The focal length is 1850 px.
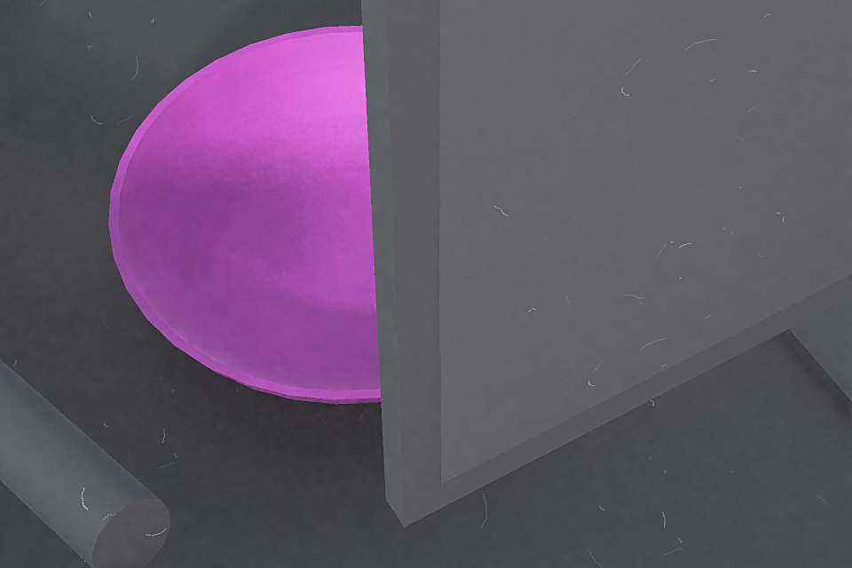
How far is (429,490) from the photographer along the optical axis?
39.3 centimetres

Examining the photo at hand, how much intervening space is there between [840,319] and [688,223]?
0.777 feet

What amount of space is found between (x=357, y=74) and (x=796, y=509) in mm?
208

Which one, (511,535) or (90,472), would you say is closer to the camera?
(90,472)

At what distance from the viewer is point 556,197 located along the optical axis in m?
0.336

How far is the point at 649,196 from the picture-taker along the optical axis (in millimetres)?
353

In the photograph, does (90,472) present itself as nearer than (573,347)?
No

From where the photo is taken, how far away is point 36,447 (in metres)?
0.434

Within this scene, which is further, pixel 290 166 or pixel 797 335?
pixel 290 166

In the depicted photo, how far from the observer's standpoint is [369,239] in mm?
618

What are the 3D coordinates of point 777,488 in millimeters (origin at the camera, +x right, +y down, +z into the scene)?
(107, 62, 564)

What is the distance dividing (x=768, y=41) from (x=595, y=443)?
257 millimetres

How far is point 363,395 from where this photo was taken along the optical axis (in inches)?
21.17

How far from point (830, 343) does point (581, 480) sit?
3.61 inches

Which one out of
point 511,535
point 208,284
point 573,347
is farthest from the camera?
point 208,284

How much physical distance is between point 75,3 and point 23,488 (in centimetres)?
30.2

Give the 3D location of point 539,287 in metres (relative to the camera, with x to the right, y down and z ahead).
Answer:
(0.022, 0.001, 0.355)

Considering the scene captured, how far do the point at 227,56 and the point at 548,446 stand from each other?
25.7 cm

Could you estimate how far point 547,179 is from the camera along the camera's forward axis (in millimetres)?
330

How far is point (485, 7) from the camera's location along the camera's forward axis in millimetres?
286

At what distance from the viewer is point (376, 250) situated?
1.086 feet

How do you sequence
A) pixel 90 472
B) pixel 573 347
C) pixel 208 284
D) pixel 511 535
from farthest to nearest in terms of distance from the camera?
pixel 208 284 > pixel 511 535 > pixel 90 472 > pixel 573 347

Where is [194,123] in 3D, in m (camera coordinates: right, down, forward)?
(-0.077, -0.053, 0.616)
